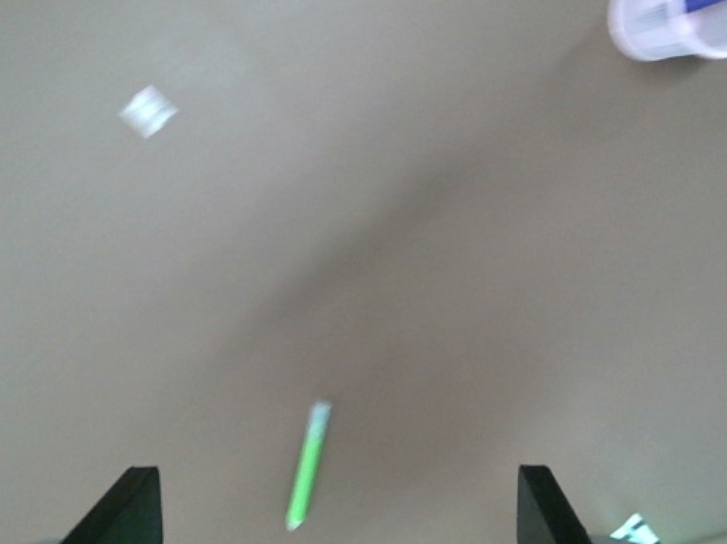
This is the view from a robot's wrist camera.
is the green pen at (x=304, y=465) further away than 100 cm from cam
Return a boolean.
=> false
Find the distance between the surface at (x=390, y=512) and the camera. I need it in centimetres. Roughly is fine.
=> approx. 63 cm
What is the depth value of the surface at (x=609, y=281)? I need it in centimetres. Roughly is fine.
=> approx. 59 cm
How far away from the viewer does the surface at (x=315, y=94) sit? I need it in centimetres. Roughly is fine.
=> approx. 51 cm
